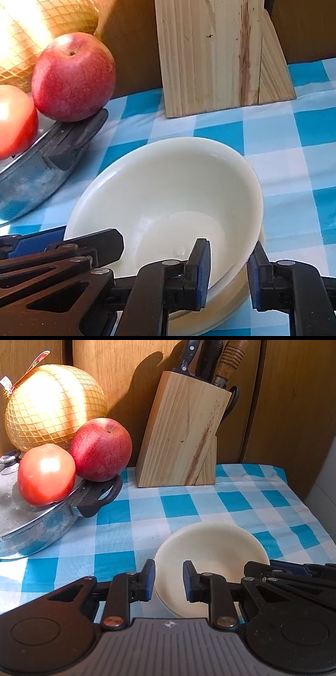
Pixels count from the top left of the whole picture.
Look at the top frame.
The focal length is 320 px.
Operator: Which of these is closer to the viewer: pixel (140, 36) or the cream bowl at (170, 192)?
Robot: Looks like the cream bowl at (170, 192).
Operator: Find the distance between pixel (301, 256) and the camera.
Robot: 209 millimeters or so.
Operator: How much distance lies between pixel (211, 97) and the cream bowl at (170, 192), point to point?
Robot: About 205 millimeters apart.
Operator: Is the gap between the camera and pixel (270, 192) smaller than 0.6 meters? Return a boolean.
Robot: True
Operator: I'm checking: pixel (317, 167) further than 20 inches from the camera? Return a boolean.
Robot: False
